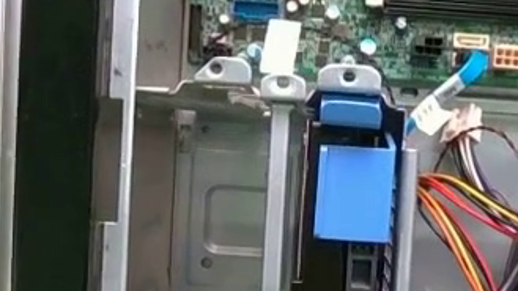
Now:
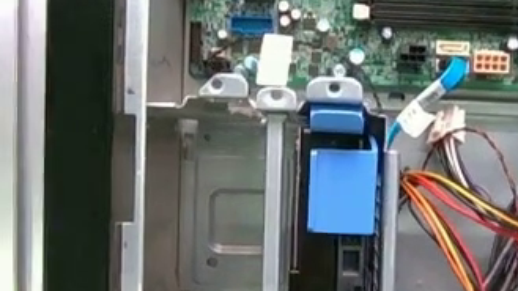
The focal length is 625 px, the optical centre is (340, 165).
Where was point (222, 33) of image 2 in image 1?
[224, 18]
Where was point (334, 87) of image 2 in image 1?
[349, 75]
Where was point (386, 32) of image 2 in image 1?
[400, 22]
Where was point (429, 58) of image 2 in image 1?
[445, 52]
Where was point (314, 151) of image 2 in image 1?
[323, 147]
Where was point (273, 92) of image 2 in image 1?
[279, 78]
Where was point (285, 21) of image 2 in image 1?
[293, 6]
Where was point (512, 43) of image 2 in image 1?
out of view
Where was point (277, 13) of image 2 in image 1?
out of view
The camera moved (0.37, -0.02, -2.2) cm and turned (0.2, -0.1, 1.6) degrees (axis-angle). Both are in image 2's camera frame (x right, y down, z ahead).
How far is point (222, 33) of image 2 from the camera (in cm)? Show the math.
In image 1: (224, 18)
Lens distortion: small
Without the rotation = (224, 18) rotated by (-0.2, 0.1, -1.6) degrees = (221, 24)
Disparity in y = 24 - 33 = -9 px, too small to triangulate
Depth by eye ≈ 32.1 cm
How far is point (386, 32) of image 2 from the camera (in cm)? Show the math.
In image 1: (400, 22)
Lens distortion: small
Without the rotation = (400, 22) rotated by (-0.2, 0.1, -1.6) degrees = (397, 23)
Disparity in x = 397 - 386 = 11 px
Pixels from centre = 397 - 340 = 57 px
Depth = (focal length × move right - pixels from centre × move ahead) / disparity = (625 × 0.37 - 57 × (-2.2)) / 11 = (231.25 - (-125.4)) / 11 = 356.65 / 11 = 32.4 cm
